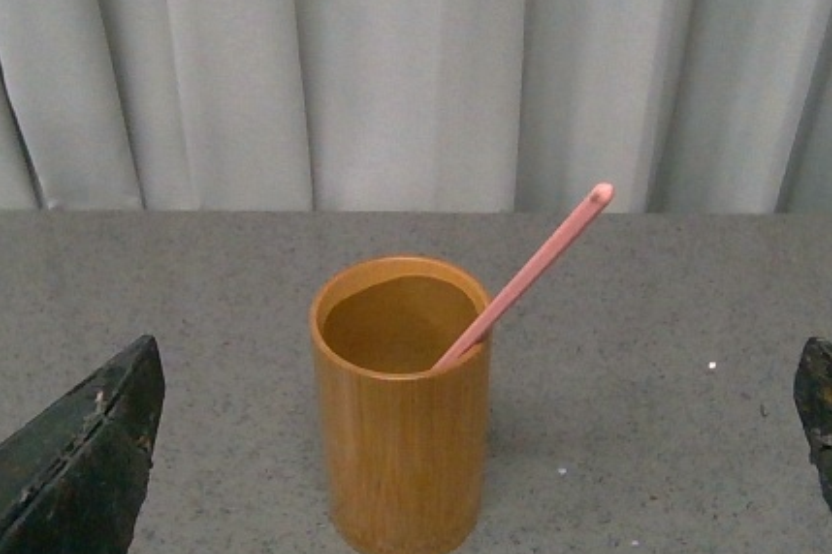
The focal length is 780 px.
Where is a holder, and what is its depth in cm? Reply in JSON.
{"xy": [400, 446], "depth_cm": 33.3}
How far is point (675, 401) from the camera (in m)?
0.47
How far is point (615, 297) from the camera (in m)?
0.55
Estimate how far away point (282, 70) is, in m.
0.58
